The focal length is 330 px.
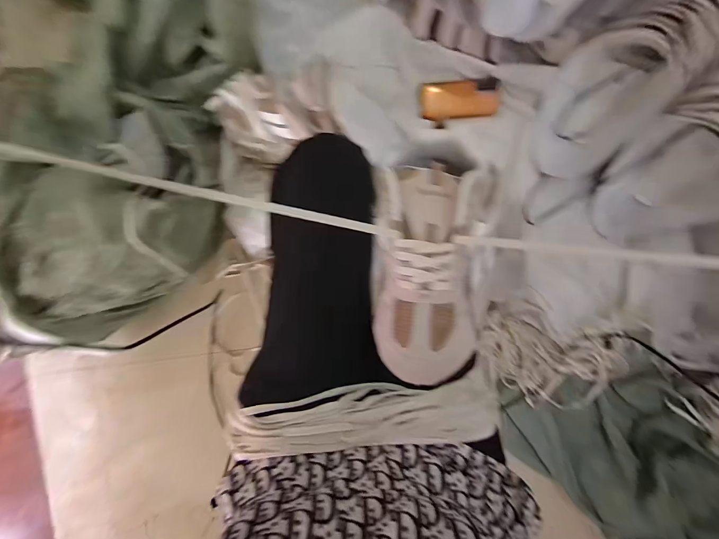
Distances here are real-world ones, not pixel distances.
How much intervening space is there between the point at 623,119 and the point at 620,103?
29 mm

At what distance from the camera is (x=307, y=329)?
15.30 inches

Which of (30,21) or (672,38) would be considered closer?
(672,38)

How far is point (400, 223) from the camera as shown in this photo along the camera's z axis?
335 millimetres

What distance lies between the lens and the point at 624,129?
61.8cm

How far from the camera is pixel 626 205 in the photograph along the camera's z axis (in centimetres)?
66.8

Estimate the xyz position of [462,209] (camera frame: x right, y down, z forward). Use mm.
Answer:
(101, -59, 322)

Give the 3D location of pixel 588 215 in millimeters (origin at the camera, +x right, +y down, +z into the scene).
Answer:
(494, -116, 708)

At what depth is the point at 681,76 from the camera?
0.538 m

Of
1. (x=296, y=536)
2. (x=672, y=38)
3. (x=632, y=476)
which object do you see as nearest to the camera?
(x=296, y=536)

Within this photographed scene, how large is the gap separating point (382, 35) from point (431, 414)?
70.7 centimetres

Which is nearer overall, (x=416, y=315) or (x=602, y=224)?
(x=416, y=315)

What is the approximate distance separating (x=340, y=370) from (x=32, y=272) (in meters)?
0.526

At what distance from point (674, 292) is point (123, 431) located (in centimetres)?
125.1

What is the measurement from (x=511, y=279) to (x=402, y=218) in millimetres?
369

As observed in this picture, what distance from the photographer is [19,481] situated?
0.820 m

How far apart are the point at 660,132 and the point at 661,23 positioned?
0.171 metres

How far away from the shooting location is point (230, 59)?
2.011 feet

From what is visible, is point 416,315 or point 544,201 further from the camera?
point 544,201

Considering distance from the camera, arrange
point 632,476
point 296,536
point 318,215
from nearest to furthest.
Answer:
point 296,536, point 318,215, point 632,476

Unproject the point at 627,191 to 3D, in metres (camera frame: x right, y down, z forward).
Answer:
(0.536, -0.156, 0.658)

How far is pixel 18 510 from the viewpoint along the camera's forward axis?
821mm

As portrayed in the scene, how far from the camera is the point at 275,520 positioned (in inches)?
9.37
